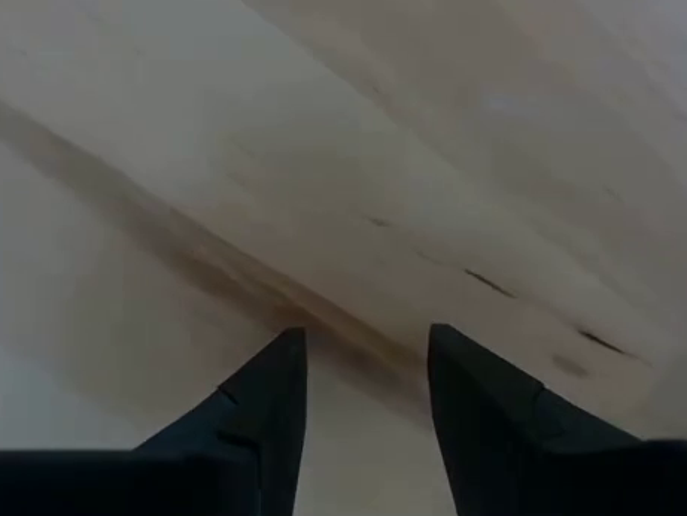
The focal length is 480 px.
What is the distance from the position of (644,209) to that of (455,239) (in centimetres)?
4.5

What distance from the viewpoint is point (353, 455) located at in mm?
118

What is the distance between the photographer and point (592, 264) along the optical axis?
116 millimetres

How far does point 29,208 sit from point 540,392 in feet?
0.348

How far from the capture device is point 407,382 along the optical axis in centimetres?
11.7

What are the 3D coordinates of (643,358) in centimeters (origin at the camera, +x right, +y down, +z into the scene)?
(7.2, 2.4, 12.1)

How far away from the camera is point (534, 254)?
0.376 ft

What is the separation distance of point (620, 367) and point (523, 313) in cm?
2.9

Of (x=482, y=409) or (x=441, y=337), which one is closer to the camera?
(x=482, y=409)

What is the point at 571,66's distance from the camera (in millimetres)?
109

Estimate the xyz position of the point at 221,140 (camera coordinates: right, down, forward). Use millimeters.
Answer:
(-26, -25, 104)

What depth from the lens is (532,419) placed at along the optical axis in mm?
66

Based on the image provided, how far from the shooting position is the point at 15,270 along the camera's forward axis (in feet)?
0.340

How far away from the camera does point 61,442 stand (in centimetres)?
11.1

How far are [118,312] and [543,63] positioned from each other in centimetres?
10.9

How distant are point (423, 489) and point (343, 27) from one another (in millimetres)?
109

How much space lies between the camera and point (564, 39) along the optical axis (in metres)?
0.108

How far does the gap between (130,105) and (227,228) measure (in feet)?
0.108

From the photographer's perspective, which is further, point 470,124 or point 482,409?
point 470,124

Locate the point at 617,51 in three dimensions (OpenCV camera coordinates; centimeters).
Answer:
(6.0, -4.5, 10.9)

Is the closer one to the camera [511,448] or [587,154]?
[511,448]
